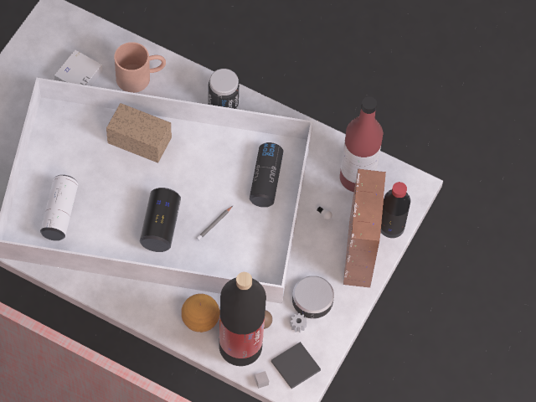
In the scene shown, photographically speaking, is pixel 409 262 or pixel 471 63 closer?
pixel 409 262

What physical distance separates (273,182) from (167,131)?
0.831 feet

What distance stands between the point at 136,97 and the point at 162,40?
975 mm

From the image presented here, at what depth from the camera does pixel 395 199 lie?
355.3 centimetres

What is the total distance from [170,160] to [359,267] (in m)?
0.496

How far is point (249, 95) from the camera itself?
12.565 feet

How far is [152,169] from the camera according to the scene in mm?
3728

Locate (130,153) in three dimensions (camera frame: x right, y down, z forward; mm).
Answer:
(-296, -102, 3745)

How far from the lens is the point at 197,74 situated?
3.850 metres

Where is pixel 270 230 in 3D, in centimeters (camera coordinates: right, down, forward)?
(0.6, 6.2, 366.8)

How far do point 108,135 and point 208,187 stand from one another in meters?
0.240

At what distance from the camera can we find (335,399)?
4.215 m

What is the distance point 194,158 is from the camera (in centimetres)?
374.4

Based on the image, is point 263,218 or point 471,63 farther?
point 471,63

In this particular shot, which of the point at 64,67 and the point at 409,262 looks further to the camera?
the point at 409,262

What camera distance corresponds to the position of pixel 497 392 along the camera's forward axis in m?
4.239

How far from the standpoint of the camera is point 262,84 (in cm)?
463.8
